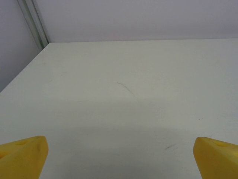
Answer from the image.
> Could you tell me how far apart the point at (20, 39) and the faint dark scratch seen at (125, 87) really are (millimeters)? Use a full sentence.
Measured point to point, the point at (20, 39) and the faint dark scratch seen at (125, 87) are 336 millimetres apart.
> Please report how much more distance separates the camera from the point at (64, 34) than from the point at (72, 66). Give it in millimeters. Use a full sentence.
The depth of the point at (64, 34) minus the depth of the point at (72, 66) comes out to 101 millimetres.
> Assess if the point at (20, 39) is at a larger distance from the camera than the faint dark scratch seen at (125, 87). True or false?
true
